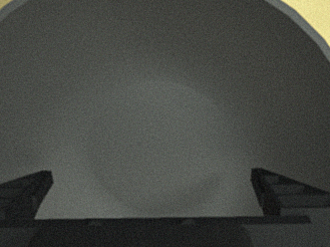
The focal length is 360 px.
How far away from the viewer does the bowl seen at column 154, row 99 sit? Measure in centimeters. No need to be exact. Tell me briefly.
About 19 centimeters from the camera.

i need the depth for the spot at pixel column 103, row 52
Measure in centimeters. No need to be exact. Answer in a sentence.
Its depth is about 17 centimeters.

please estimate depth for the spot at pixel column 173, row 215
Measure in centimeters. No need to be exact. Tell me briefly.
Estimated at 21 centimeters.

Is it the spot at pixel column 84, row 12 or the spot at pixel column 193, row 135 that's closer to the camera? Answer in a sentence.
The nearer one is the spot at pixel column 84, row 12.

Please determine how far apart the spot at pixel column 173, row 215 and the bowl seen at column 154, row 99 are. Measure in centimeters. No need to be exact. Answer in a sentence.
My estimate is 7 centimeters.

